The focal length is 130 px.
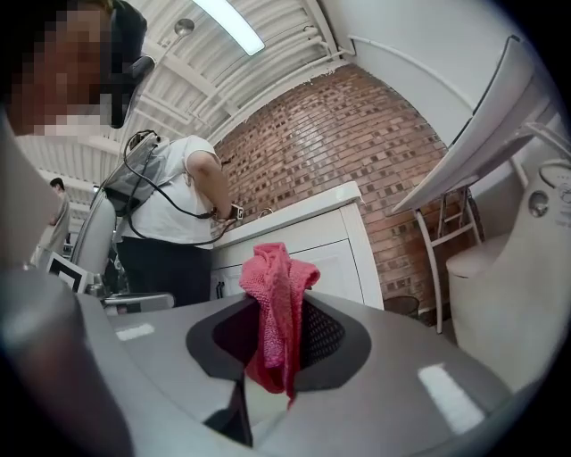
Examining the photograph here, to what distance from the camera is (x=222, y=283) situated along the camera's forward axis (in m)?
0.586

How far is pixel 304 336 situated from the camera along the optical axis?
0.088 meters

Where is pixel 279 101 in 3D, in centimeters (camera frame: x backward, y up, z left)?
(-124.4, 143.7, 6.6)

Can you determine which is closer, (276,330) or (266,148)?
(276,330)

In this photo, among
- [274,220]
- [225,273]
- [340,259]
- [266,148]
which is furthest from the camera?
[266,148]

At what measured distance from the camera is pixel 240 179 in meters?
1.322

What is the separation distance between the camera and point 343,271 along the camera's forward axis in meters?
0.355

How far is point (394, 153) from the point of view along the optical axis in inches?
26.87

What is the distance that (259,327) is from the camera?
8.6 cm

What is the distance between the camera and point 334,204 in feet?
1.201

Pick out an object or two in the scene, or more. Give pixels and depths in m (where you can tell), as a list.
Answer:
- cloth (274, 308): 0.082 m
- small bin (404, 306)

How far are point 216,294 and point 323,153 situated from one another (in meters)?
1.147

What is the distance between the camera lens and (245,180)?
128.0 cm

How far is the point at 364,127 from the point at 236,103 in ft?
5.806

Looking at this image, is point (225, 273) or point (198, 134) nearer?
point (225, 273)

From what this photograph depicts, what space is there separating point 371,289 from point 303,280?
33.4 centimetres

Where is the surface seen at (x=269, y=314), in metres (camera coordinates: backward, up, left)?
(-0.083, -0.063, 0.011)

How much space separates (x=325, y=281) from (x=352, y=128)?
3.564 feet
